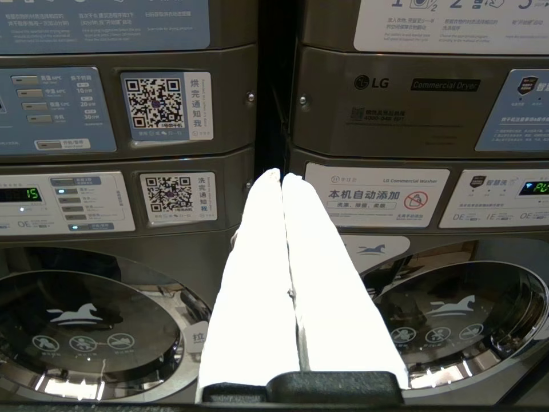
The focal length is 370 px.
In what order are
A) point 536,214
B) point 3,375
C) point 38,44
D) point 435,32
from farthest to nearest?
point 3,375
point 536,214
point 435,32
point 38,44

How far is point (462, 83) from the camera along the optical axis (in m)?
0.437

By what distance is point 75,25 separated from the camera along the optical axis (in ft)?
1.172

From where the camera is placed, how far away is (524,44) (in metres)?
0.415

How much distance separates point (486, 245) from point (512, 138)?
21.5 centimetres

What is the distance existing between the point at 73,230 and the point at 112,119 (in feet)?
0.637

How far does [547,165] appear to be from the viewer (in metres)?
0.526

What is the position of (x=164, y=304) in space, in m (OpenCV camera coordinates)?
(-0.200, 0.178, 0.664)

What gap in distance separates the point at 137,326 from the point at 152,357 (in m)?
0.111

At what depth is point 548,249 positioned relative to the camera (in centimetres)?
65.5

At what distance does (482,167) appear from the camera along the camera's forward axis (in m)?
0.518

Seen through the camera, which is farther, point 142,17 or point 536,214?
point 536,214

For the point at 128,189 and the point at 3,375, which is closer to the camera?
the point at 128,189

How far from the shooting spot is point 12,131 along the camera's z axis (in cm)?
41.3

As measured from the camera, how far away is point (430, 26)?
394 millimetres

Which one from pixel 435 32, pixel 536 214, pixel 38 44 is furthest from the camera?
pixel 536 214

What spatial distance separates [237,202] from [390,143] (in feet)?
0.725

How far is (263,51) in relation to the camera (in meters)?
0.464

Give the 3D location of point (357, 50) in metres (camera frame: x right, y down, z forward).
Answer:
(0.086, -0.165, 0.406)

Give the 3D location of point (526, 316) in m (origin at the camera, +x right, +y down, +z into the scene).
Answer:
(0.509, 0.226, 0.797)

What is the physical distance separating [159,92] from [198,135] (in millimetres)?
67

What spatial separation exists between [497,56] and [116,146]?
44.2 cm

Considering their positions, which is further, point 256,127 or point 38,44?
point 256,127
